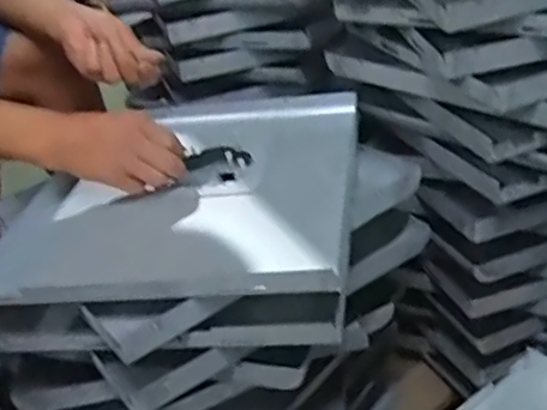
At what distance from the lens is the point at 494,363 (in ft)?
2.712

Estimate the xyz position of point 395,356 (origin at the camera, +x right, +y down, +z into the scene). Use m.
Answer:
(0.161, 0.200, 0.892)

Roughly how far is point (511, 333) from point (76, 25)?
2.054ft

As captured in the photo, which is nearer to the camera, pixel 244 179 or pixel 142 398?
pixel 142 398

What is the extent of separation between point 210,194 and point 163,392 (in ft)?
0.696

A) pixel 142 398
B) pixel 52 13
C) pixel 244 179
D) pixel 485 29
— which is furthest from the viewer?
pixel 52 13

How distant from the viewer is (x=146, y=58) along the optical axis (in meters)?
0.777

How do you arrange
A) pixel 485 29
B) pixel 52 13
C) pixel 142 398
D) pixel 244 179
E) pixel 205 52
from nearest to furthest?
pixel 142 398, pixel 485 29, pixel 244 179, pixel 52 13, pixel 205 52

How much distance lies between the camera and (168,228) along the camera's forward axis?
64.8cm

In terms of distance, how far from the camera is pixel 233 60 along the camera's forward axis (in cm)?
88.3

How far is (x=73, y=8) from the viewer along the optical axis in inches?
31.37

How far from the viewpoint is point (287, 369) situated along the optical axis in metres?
0.590

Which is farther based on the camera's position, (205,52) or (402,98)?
(205,52)

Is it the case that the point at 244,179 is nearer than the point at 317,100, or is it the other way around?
the point at 244,179

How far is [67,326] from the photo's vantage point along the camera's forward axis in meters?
0.641

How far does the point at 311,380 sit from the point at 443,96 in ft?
1.044

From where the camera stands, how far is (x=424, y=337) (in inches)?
35.65

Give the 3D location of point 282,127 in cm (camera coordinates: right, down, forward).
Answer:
(1.0, -8.9, 78.0)

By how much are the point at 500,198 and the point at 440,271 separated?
178mm

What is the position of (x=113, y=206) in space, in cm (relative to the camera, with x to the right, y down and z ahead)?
(-16.2, 0.2, 69.3)

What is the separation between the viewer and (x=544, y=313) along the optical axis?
2.566 feet

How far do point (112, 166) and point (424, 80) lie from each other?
0.332 m

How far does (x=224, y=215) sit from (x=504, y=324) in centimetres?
38.2
